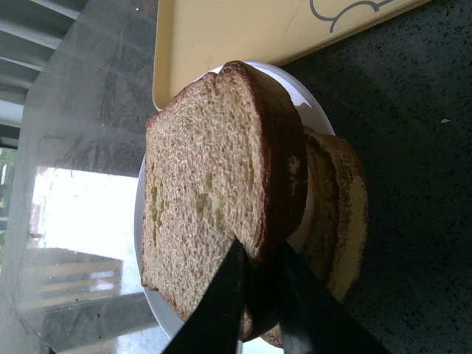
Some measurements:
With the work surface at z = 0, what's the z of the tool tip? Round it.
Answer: 8 centimetres
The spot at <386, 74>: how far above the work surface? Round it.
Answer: 0 centimetres
